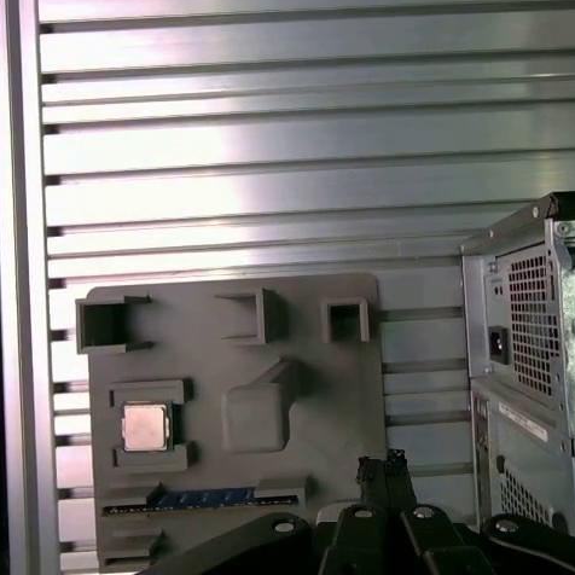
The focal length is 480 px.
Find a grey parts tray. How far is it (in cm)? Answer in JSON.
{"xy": [296, 360], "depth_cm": 35.9}
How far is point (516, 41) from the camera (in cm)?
37.6
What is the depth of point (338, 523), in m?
0.104
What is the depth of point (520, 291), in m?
0.282
